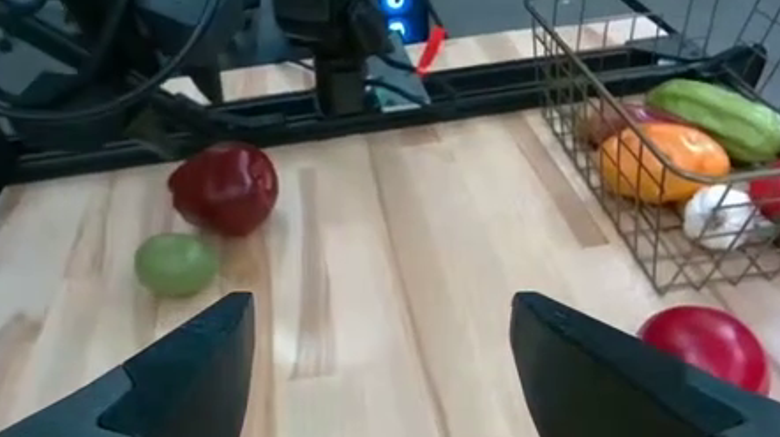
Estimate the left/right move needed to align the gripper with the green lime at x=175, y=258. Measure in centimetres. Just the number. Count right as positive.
-13.3
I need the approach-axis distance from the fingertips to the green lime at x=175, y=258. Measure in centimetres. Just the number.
29.0
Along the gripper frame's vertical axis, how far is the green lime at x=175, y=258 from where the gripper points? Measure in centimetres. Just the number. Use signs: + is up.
-11.6
